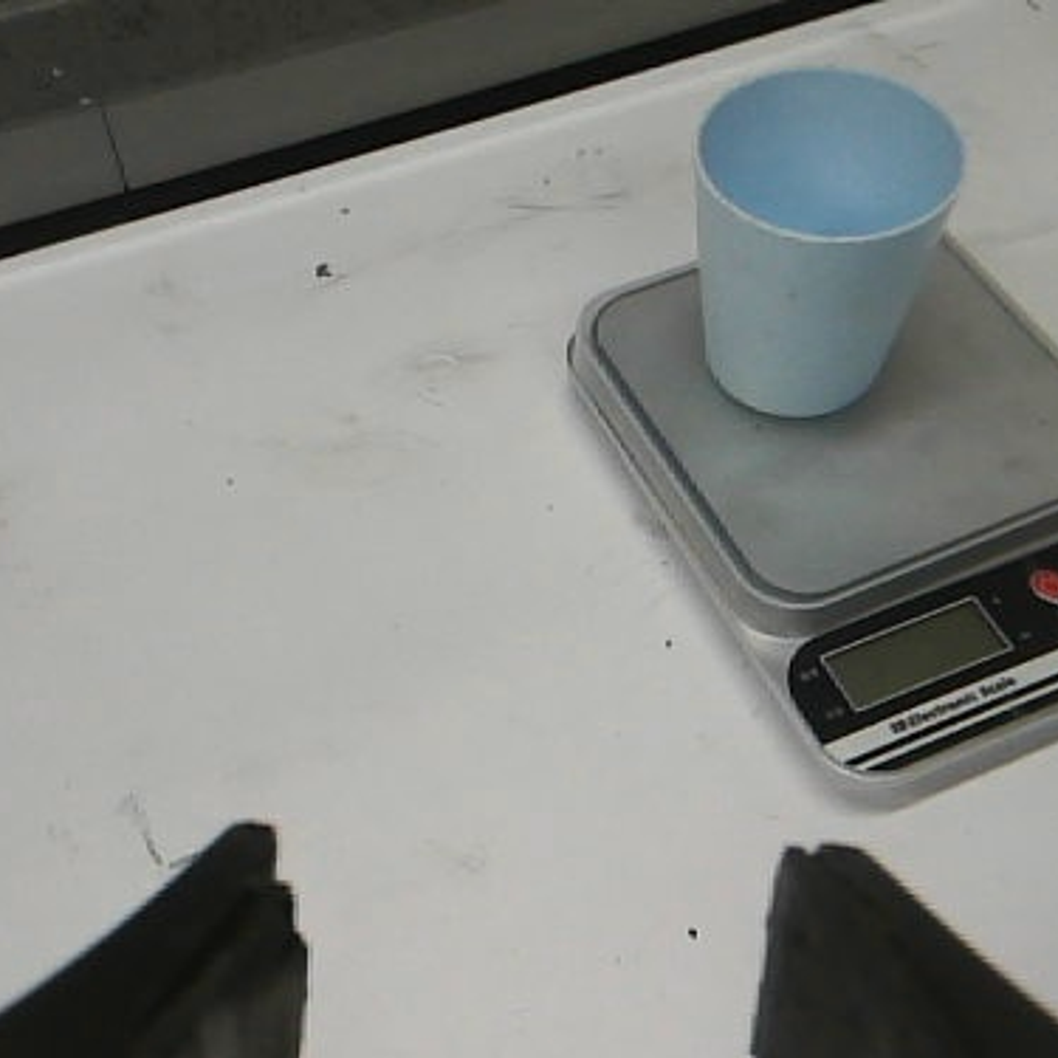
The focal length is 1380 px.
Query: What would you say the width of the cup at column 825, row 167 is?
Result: about 6.5 centimeters
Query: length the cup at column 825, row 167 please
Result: about 9.9 centimeters
